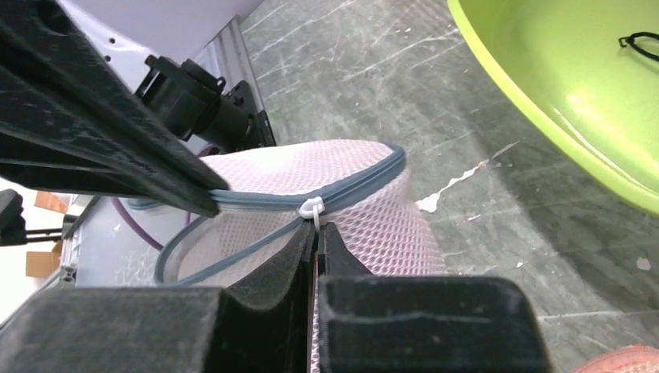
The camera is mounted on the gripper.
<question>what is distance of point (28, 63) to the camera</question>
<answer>approximately 3.8 inches</answer>
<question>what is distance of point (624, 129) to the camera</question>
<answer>approximately 9.3 inches</answer>
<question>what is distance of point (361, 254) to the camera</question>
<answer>approximately 5.7 inches</answer>
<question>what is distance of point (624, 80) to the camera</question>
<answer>approximately 9.7 inches</answer>
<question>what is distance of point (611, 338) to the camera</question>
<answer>approximately 8.1 inches</answer>
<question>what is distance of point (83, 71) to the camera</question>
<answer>approximately 4.1 inches</answer>
